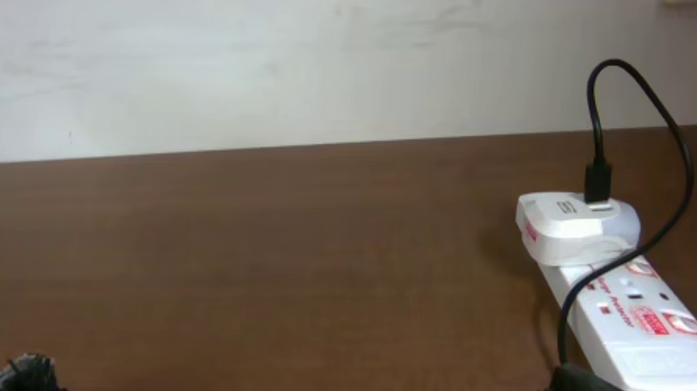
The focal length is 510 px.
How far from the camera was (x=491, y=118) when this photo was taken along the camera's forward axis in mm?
626

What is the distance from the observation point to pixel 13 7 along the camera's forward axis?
1.791ft

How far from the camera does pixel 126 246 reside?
0.452m

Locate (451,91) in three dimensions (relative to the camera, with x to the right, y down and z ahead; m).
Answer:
(0.120, -0.122, 0.609)

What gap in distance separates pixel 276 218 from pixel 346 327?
0.167 metres

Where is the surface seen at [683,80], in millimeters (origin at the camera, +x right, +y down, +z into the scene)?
(380, -131, 609)

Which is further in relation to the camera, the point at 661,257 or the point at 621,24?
the point at 621,24

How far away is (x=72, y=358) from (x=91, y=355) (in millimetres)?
13

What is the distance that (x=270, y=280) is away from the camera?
1.313 feet

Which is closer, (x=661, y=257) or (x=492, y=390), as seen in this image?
(x=492, y=390)

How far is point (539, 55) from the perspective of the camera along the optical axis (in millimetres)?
591

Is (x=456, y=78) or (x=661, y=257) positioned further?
(x=456, y=78)

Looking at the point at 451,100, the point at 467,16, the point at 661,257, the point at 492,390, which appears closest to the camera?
the point at 492,390

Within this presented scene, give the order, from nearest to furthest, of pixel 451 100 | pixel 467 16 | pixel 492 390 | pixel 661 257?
pixel 492 390
pixel 661 257
pixel 467 16
pixel 451 100

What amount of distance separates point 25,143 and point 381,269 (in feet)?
1.672

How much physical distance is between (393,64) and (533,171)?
0.193 metres

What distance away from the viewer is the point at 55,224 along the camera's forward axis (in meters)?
0.491

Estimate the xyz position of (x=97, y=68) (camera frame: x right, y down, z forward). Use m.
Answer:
(-0.298, -0.152, 0.581)

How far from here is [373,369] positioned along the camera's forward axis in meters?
0.319

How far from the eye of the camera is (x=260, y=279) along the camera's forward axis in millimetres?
403

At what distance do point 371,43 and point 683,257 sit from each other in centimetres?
36.1

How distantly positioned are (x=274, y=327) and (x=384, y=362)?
0.081m

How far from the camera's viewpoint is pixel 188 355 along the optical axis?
1.088 ft
